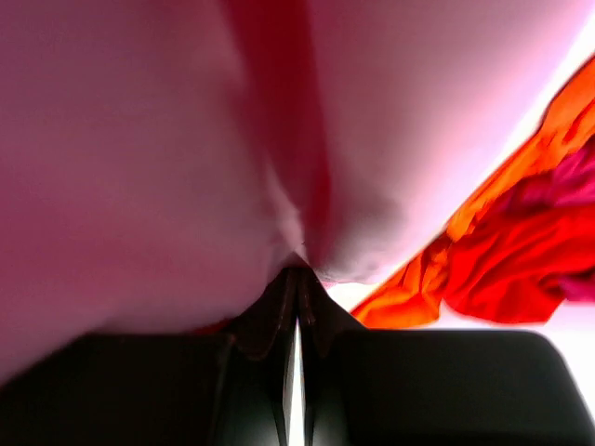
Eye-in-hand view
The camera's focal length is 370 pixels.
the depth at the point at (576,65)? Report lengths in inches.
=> Approximately 8.0 in
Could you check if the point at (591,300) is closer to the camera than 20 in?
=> Yep
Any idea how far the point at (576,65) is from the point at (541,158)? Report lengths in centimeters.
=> Approximately 14.0 cm
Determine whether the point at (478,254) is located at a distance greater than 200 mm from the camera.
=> Yep
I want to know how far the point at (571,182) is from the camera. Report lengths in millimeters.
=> Approximately 347 mm
